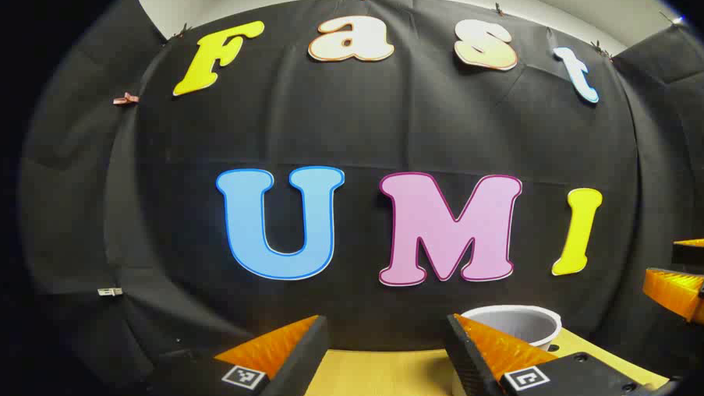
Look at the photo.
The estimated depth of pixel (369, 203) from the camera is 57.6 centimetres.
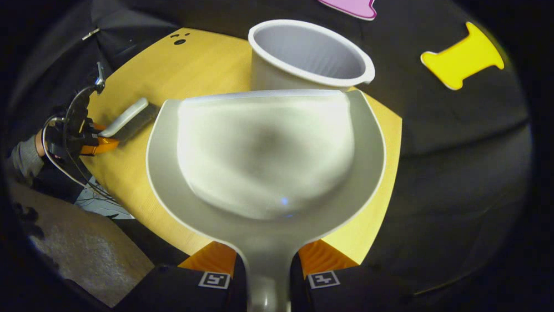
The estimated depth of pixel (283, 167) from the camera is 16.7 centimetres.
